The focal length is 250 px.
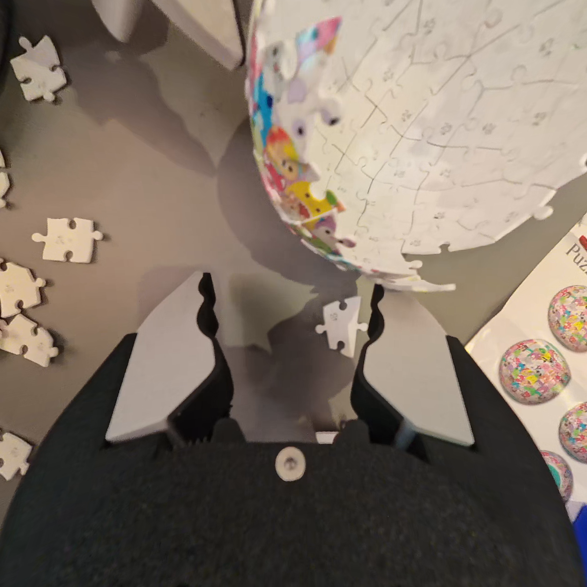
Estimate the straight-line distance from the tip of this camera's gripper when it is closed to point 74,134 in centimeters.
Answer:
16.5

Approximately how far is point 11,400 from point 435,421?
232 millimetres

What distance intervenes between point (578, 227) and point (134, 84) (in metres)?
0.311

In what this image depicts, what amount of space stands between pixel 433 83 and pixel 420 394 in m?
0.138

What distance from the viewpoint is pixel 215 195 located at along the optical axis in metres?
0.160

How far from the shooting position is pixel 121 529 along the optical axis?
4.1 centimetres

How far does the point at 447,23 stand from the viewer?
101 millimetres

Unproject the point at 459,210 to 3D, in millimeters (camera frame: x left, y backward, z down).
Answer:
(-81, -120, -40)

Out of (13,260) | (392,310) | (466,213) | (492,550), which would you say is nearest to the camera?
(492,550)

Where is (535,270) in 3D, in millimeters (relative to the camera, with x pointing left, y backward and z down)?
(-166, -169, -16)

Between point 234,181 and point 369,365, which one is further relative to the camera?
point 234,181

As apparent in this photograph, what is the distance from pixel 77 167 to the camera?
15.6cm

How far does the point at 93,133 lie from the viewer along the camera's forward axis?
156 millimetres

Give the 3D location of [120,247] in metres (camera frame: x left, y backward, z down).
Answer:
(0.110, -0.157, -0.029)

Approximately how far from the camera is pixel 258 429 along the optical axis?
0.161 meters

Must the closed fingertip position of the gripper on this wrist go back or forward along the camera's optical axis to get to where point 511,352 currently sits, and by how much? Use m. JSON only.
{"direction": "forward", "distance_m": 0.025}

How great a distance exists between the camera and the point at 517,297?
16.7cm

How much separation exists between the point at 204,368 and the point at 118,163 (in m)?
0.159

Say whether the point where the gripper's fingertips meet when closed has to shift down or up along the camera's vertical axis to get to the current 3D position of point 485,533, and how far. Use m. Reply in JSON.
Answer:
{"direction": "down", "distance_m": 0.050}

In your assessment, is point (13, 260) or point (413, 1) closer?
point (413, 1)

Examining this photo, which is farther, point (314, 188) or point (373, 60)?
point (373, 60)

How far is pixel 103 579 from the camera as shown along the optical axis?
0.036 metres

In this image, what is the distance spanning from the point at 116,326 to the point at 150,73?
0.536ft

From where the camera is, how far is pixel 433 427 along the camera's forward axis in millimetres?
59

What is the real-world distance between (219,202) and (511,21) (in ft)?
0.508

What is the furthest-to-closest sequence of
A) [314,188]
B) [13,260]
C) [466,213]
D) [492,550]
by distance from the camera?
[13,260]
[466,213]
[314,188]
[492,550]

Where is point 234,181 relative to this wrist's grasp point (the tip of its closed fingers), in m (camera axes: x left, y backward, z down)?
(0.038, -0.018, -0.063)
